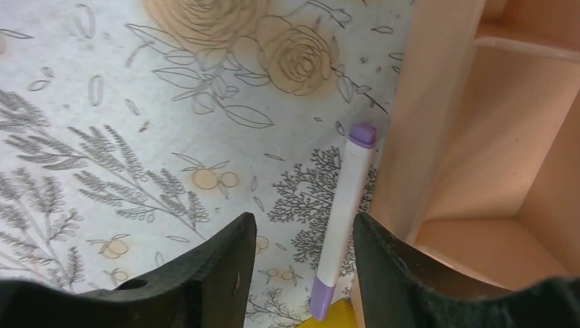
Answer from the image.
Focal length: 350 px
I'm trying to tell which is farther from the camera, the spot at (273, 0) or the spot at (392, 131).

the spot at (392, 131)

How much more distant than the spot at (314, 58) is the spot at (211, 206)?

3 centimetres

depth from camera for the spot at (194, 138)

15 centimetres

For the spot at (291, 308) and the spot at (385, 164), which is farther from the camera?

the spot at (291, 308)

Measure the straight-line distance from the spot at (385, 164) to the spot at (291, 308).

11 centimetres

